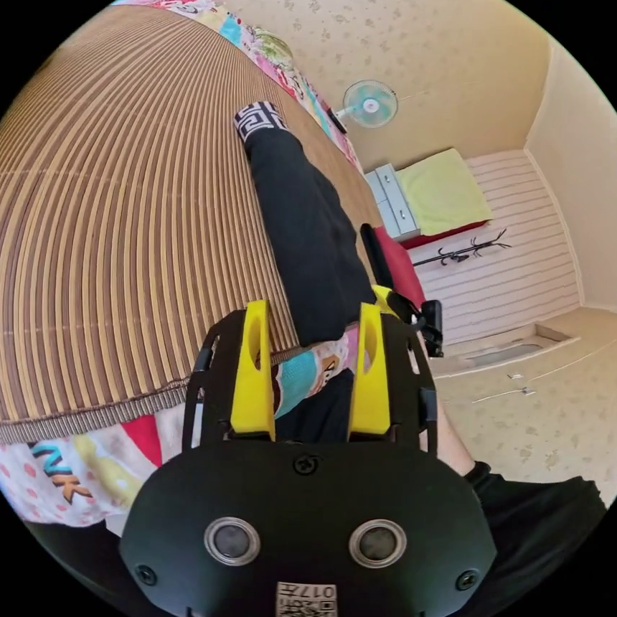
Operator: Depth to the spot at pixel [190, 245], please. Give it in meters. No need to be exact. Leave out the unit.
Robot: 0.14
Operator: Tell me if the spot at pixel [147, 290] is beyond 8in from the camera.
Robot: No.
